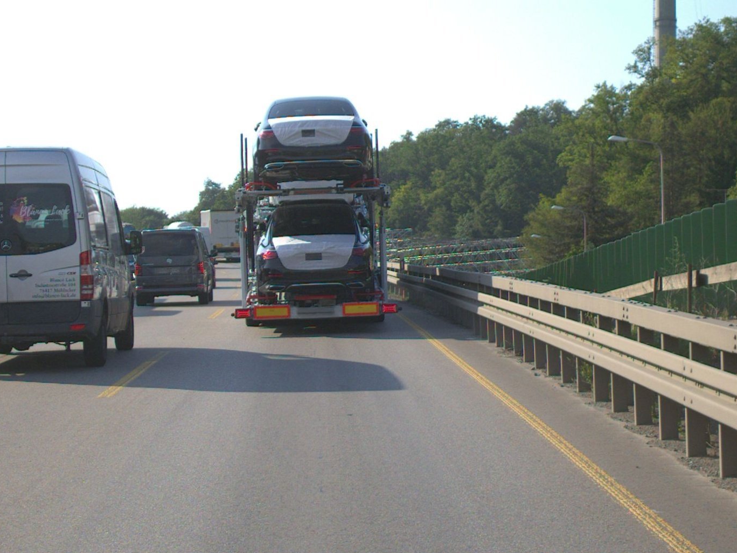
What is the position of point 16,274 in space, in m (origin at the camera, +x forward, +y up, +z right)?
(20.57, 0.02, -3.93)

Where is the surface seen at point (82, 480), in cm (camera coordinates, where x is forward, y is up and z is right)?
(1142, -126, -178)

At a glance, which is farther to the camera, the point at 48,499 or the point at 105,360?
the point at 105,360

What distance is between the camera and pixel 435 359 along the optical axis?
870 inches

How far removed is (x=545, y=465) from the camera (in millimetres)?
12191

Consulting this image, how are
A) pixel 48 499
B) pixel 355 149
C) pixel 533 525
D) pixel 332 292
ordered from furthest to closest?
pixel 332 292, pixel 355 149, pixel 48 499, pixel 533 525

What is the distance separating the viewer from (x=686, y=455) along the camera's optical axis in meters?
12.7

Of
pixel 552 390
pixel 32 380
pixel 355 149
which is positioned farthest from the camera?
pixel 355 149

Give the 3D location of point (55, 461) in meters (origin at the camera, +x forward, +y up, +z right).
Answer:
(12.47, -1.25, -2.12)

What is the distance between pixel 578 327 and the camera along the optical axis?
1761 centimetres

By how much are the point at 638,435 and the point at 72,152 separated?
9.17m

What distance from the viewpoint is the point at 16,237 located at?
67.6 feet

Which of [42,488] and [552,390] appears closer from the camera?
[42,488]

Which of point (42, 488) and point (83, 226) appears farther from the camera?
point (83, 226)

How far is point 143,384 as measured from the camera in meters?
19.1

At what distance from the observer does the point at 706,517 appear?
9.98 m

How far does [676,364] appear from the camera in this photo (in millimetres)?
12784

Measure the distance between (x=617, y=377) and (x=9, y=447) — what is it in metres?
5.55

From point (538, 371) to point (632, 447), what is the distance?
6932mm

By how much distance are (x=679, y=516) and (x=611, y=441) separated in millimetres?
3512

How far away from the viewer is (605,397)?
1692cm

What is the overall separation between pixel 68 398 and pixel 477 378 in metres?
4.33

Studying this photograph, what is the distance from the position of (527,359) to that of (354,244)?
6.59 m
